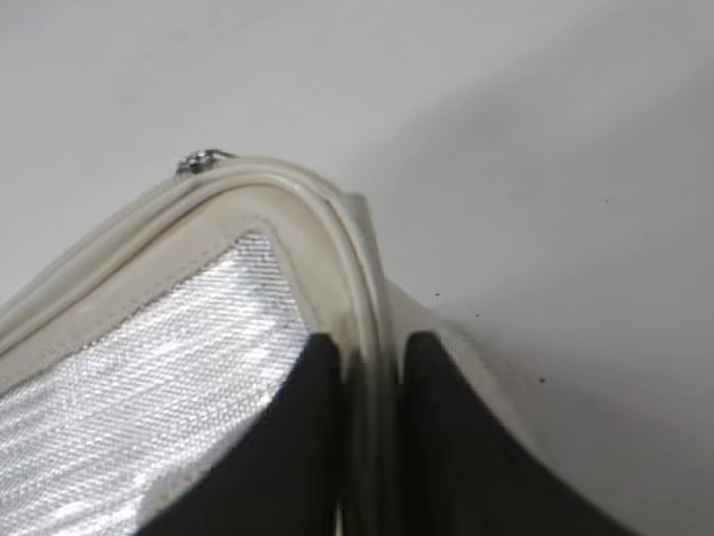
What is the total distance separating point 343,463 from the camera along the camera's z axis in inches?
4.25

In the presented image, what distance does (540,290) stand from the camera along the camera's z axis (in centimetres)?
23.5

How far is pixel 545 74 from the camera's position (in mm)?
266

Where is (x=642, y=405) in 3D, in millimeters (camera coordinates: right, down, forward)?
(93, 45, 208)

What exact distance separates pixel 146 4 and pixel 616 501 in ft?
1.21

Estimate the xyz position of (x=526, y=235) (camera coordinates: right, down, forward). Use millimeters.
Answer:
(65, -13, 245)

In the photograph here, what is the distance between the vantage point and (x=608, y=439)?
0.21m

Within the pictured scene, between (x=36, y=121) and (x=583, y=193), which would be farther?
(x=36, y=121)

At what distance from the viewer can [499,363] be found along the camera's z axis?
231 mm

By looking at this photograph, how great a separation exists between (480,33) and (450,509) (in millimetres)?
259

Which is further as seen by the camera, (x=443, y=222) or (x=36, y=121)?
(x=36, y=121)

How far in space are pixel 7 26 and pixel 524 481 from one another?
49.0 centimetres

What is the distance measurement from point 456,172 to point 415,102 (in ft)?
0.14

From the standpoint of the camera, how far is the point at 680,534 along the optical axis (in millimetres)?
191

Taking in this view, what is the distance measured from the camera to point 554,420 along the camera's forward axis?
21.7 cm

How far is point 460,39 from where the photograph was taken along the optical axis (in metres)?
0.29

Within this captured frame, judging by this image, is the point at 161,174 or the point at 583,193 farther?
the point at 161,174
